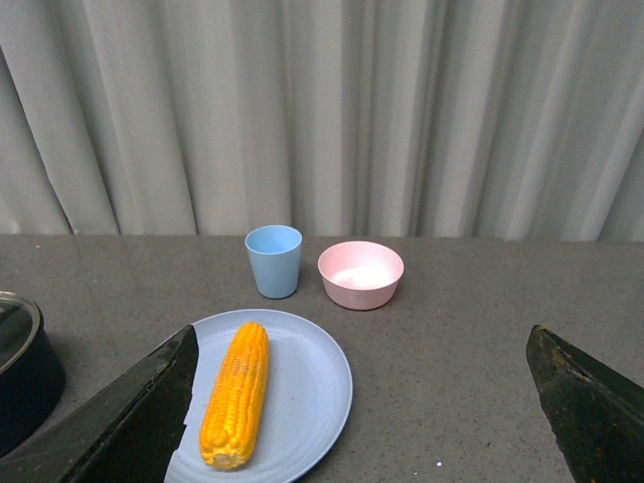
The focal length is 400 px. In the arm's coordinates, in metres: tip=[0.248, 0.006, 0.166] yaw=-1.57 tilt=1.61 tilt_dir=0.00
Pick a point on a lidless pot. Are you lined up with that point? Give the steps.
Lidless pot: at (32, 372)
Going straight down, the gripper lands: below the image
Error right in the image ≈ -0.289 m
Error up in the image ≈ 0.198 m
Image right, in the arm's axes = (cos(yaw), sin(yaw)) = (cos(-1.57), sin(-1.57)) = (0.001, -1.000)
Image up, in the arm's axes = (-sin(yaw), cos(yaw)) = (1.000, 0.001)
Move = error right * image right + error up * image up = -0.289 * (0.001, -1.000) + 0.198 * (1.000, 0.001) = (0.198, 0.289) m
Goal = tip + move = (0.248, 0.006) + (0.198, 0.289) = (0.446, 0.295) m
Distance to move = sqrt(0.198^2 + 0.289^2) = 0.350 m
Lined up (within 0.02 m)? 0.350 >= 0.02, so no
